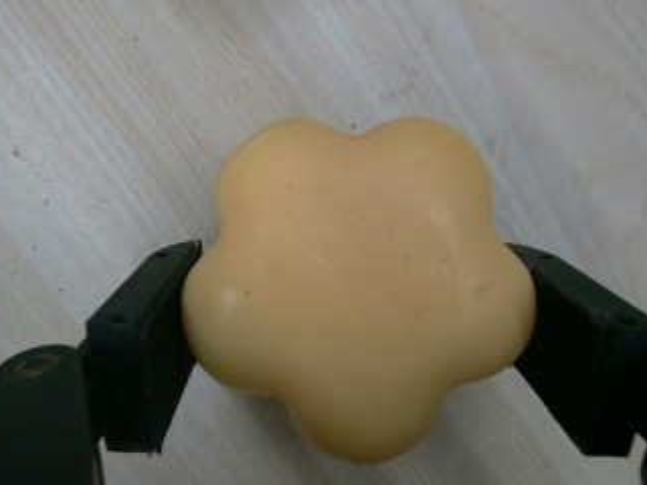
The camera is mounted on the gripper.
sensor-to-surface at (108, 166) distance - 11.2 cm.
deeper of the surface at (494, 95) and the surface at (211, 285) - The surface at (494, 95).
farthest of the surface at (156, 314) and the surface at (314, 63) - The surface at (314, 63).
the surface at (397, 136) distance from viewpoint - 7.6 cm.
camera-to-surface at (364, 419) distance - 6.7 cm.
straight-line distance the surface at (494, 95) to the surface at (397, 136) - 6.1 cm.
